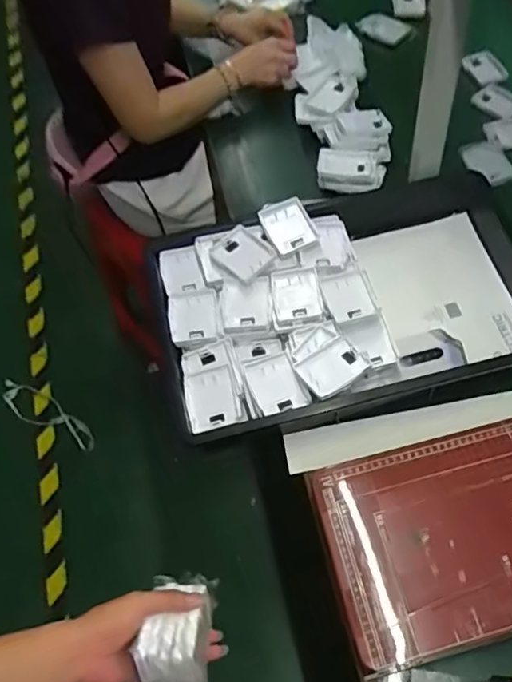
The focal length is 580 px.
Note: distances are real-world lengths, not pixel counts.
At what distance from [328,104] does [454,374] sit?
24.35 inches

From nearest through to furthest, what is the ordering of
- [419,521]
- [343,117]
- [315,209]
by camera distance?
[419,521]
[315,209]
[343,117]

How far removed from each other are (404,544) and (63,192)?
1106 mm

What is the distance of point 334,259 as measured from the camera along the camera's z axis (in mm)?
922

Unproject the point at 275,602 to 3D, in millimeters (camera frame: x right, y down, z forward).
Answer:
(51, 711, 1498)

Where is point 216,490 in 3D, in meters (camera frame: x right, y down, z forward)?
(-0.106, 0.422, 1.609)

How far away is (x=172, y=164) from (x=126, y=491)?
833 millimetres

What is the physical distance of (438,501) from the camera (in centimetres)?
68.3

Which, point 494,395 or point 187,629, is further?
point 494,395

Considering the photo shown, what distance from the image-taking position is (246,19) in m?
1.280

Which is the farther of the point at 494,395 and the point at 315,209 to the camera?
the point at 315,209

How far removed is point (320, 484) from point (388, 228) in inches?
19.50

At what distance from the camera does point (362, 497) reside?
0.701 metres

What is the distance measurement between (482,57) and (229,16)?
51.1cm

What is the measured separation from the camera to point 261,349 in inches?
34.32

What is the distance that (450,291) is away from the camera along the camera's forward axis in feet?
3.539

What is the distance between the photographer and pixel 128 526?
159.3 centimetres

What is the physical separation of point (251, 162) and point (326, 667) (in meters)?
1.155

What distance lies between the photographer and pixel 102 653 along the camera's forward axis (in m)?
0.543

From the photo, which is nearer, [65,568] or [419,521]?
[419,521]

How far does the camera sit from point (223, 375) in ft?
2.716

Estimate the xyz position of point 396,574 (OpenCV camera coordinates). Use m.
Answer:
(0.165, 0.276, 0.640)

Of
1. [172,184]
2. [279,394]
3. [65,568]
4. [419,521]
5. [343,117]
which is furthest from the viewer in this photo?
[65,568]
